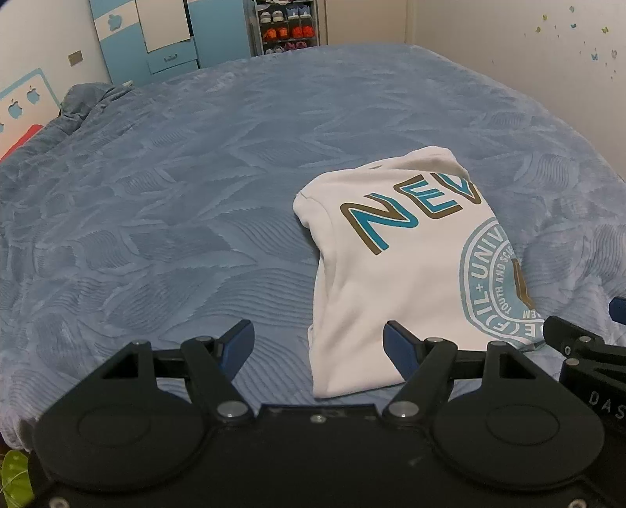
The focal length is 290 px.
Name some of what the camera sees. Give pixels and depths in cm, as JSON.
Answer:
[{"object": "blue bedspread", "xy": [156, 218], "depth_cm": 42.1}]

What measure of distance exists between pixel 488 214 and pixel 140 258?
18.89 inches

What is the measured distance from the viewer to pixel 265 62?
3.014 feet

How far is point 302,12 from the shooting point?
5.431 ft

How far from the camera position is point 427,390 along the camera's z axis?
0.07 meters

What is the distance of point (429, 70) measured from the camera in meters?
0.70

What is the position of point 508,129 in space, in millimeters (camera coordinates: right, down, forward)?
(387, -252, 467)

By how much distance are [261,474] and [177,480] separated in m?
0.02

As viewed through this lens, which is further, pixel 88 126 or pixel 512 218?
pixel 88 126

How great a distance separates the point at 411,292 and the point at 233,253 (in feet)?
0.71

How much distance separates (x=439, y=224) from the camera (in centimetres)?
32.7

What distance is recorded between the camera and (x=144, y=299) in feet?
1.06

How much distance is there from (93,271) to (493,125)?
2.563 ft

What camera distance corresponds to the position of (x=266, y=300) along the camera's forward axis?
31.2 cm

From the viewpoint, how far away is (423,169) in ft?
1.33

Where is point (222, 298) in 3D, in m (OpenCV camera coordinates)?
(-0.110, 0.052, 0.318)

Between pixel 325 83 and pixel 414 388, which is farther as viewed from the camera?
pixel 325 83

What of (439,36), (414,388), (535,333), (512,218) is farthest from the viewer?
(439,36)
